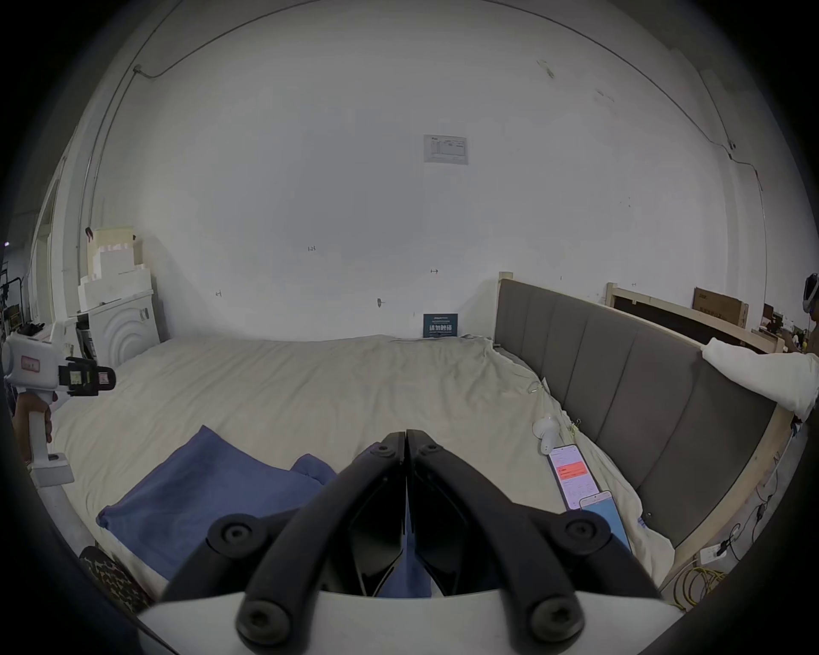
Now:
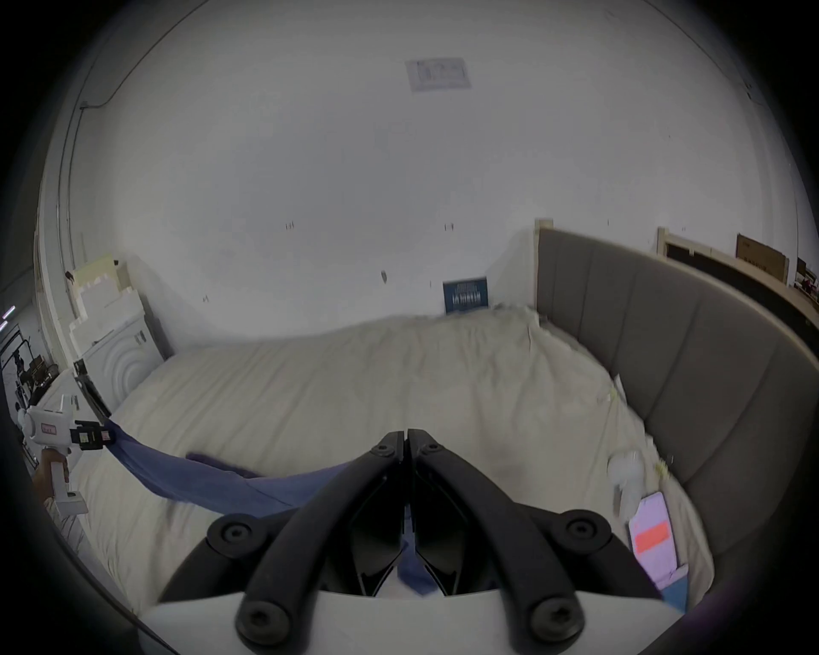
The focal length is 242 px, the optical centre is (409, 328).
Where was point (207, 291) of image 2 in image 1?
[221, 287]
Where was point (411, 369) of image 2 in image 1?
[396, 367]
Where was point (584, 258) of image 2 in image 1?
[526, 300]
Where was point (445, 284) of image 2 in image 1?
[425, 315]
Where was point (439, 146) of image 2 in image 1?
[436, 209]
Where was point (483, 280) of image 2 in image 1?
[454, 315]
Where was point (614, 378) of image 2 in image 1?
[542, 379]
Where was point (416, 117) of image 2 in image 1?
[423, 183]
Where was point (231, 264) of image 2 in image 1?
[252, 269]
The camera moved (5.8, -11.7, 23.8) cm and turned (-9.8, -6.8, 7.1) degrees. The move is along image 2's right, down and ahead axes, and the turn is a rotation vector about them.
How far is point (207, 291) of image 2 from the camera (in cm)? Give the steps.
Same point in image 1: (221, 287)
Lens distortion: too large to triangulate
Estimated depth ~ 95.4 cm
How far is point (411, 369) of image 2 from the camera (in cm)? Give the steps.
Same point in image 1: (396, 367)
Lens distortion: small
Without the rotation = (396, 367) rotated by (9.8, 6.8, -7.1) degrees = (427, 325)
Parallax in y = 325 - 369 = -44 px
Pixels from centre = 325 - 328 = -3 px
Depth = (focal length * move down - pixels from centre * move ahead) / parallax = (242 * (-11.7) - (-3) * 23.8) / (-44) = (-2831.4 - (-71.4)) / (-44) = -2760 / (-44) = 62.7 cm
